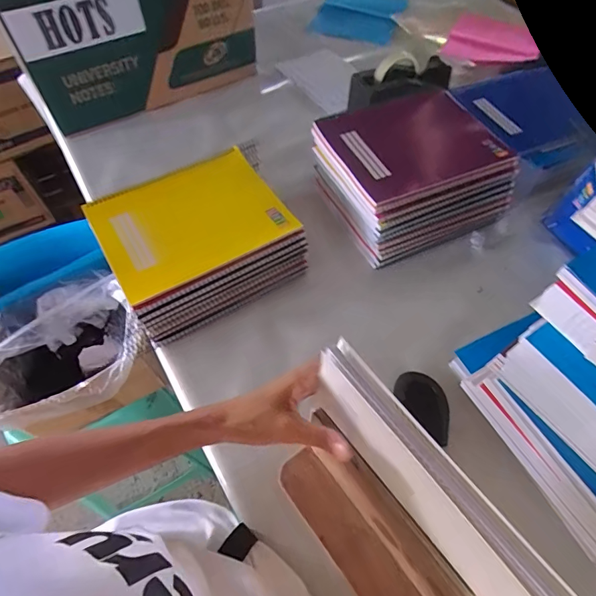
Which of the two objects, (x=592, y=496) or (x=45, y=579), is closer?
(x=45, y=579)

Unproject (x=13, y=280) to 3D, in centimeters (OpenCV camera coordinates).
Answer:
(-48.0, -2.9, 70.1)

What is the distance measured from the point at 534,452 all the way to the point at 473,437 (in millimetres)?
110

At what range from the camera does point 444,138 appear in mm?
614

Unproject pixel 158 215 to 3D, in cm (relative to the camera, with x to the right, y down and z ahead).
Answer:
(-21.0, -12.4, 62.6)

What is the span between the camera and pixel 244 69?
0.84 meters

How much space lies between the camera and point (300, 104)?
809 millimetres

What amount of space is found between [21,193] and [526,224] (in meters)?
1.49

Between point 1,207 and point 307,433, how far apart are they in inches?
57.56

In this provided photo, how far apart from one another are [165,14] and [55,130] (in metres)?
0.41

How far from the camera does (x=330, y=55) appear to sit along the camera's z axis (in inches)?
33.62

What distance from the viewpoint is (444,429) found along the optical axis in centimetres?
49.0

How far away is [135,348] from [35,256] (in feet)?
0.80

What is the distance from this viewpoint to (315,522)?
0.45 metres

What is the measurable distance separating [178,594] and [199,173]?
0.54 meters

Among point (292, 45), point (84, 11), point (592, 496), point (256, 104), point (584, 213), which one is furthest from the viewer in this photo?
point (292, 45)

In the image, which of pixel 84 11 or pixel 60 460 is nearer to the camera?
pixel 60 460

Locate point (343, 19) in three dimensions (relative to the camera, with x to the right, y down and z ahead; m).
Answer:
(0.110, -0.669, 1.000)

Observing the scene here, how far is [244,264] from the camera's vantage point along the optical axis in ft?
1.81

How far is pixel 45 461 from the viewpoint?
1.125 feet

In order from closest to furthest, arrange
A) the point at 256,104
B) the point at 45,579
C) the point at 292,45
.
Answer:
the point at 45,579 → the point at 256,104 → the point at 292,45

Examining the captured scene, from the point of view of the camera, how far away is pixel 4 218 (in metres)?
1.40
